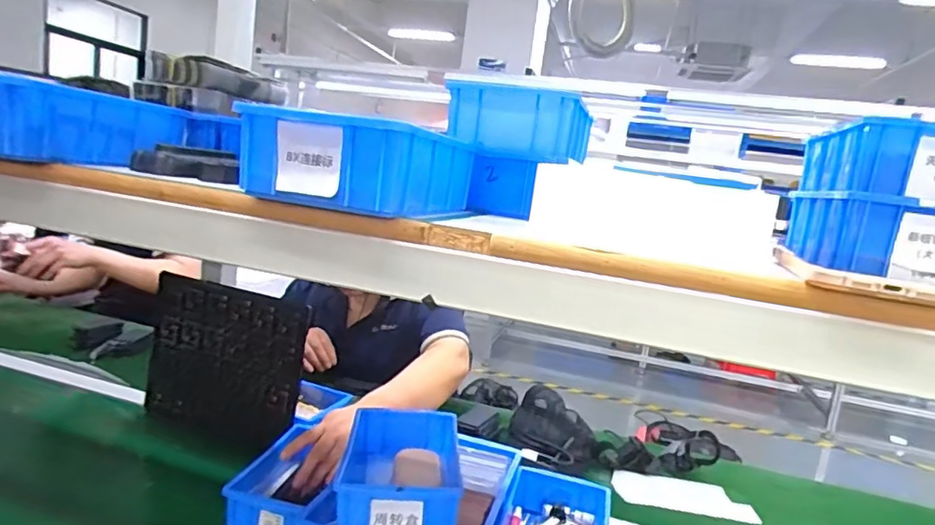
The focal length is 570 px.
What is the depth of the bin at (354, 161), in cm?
46.8
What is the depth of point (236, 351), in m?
0.916
